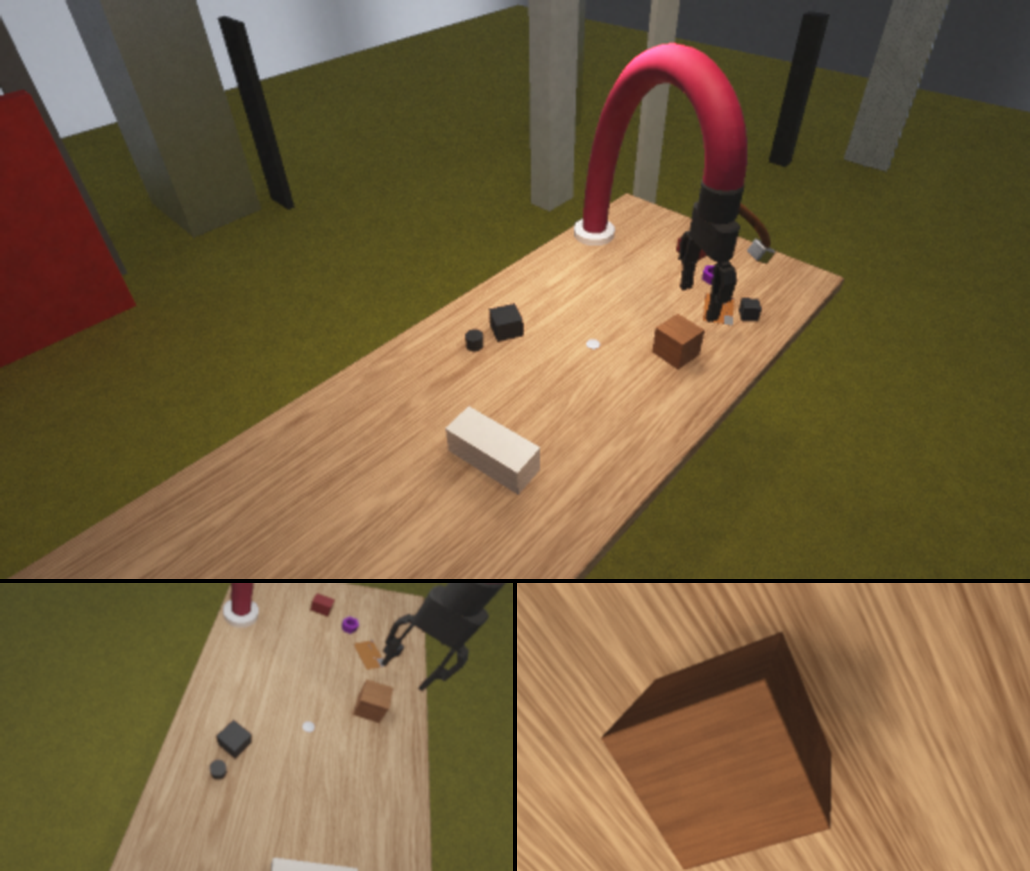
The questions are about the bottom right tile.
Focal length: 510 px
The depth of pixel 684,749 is 16.7 cm.
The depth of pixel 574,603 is 21.1 cm.
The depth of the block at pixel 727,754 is 16.6 cm.
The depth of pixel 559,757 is 24.2 cm.
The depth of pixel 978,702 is 20.9 cm.
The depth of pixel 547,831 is 26.2 cm.
